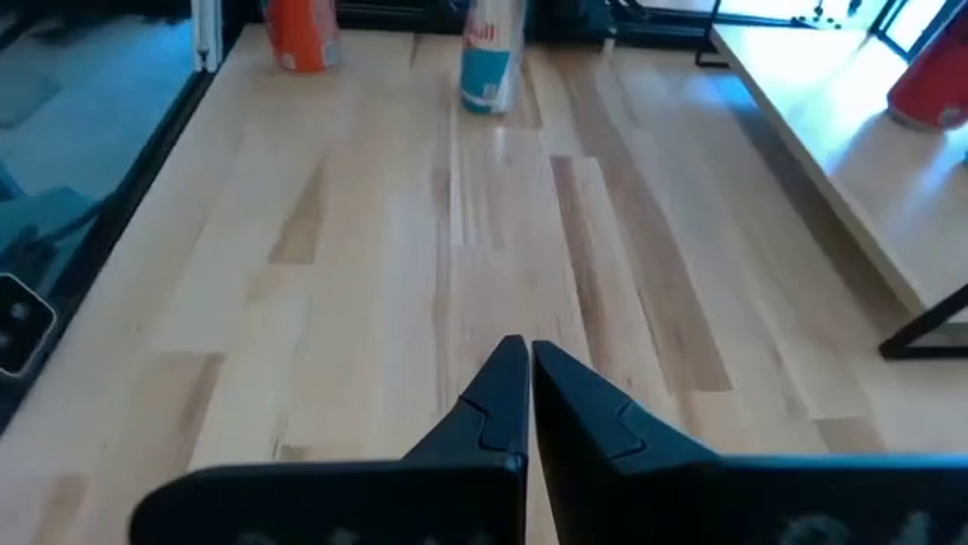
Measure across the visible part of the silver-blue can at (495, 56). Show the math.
Actual span ≈ 5.1 cm
Endpoints: (462, 54), (519, 58)
Span in pixels = √((519 − 462)² + (58 − 54)²) = 57 px
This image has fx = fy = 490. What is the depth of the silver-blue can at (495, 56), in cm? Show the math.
Distance = focal length × actual span / span in pixels = 490 × 5.1 / 57 = 43.8 cm
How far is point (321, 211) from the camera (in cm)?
36.9
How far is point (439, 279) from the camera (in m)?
0.339
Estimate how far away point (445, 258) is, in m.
0.351
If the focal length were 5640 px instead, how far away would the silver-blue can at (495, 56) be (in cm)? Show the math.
Distance = focal length × actual span / span in pixels = 5640 × 5.1 / 57 = 504.6 cm
